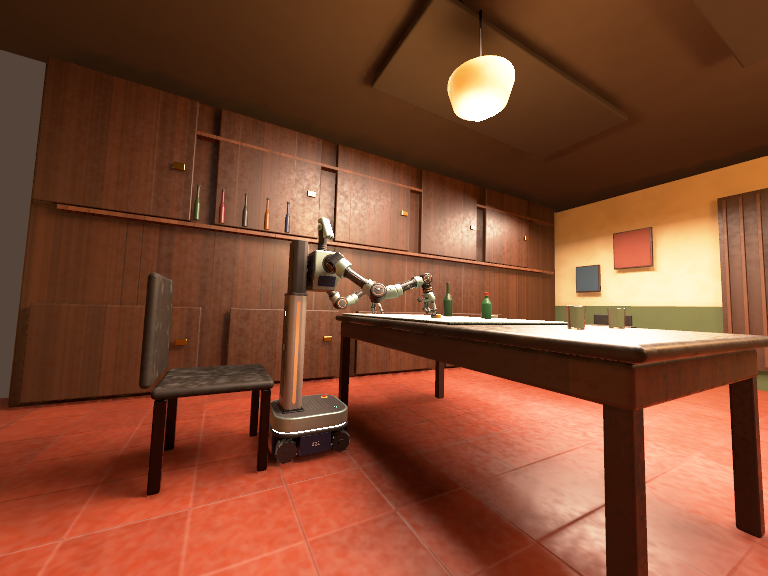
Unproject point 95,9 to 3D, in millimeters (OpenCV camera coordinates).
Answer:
(-2251, -2173, 2339)

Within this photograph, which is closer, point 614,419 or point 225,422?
point 614,419

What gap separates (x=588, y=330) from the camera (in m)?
1.296

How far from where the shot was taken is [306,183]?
356.1 cm

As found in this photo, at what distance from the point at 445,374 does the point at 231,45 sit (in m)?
4.271

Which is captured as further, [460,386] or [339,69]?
[460,386]

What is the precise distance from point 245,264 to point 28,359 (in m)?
1.805

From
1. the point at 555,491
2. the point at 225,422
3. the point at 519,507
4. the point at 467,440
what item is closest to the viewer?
the point at 519,507

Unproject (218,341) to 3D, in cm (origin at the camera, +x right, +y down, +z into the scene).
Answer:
(-173.2, 56.0, 313.8)

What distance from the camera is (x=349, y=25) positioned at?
2411 mm

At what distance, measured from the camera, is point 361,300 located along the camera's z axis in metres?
3.941

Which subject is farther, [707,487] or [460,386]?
[460,386]

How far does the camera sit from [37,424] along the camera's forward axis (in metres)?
2.121

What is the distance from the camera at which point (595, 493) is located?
149.5 centimetres

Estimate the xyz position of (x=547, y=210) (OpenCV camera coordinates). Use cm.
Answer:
(325.2, -154.1, 596.4)

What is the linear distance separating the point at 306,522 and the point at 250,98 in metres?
3.857

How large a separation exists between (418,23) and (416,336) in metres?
2.280

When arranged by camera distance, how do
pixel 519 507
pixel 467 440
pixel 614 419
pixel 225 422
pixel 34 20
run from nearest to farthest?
pixel 614 419 < pixel 519 507 < pixel 467 440 < pixel 225 422 < pixel 34 20

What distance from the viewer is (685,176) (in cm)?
482.8

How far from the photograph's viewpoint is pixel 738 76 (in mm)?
2805

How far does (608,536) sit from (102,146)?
412.4cm

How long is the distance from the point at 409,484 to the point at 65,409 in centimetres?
285.1

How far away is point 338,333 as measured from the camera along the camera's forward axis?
3769 mm
